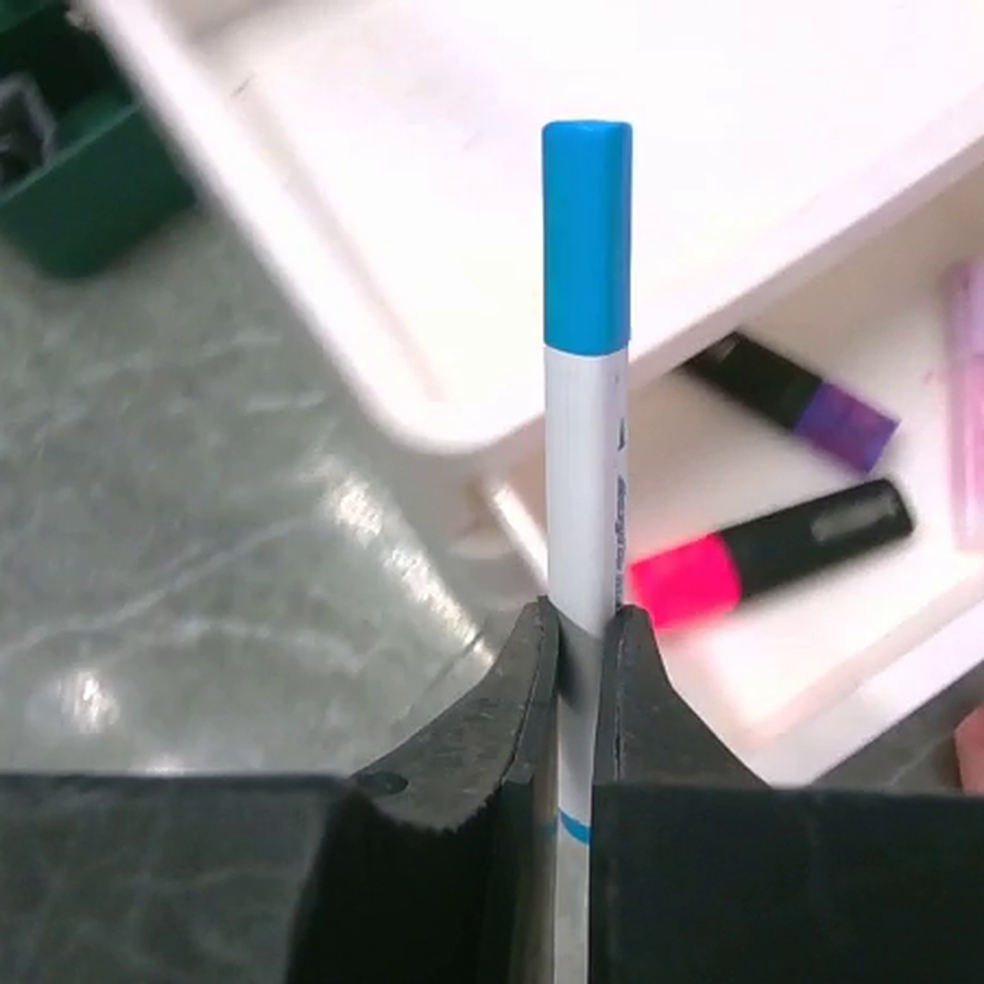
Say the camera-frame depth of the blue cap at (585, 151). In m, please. 0.101 m
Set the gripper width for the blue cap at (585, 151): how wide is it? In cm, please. 1.1 cm
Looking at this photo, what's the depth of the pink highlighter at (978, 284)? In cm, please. 33.8 cm
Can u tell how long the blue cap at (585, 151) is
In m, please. 0.028 m
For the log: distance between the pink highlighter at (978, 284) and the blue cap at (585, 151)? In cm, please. 28.3 cm
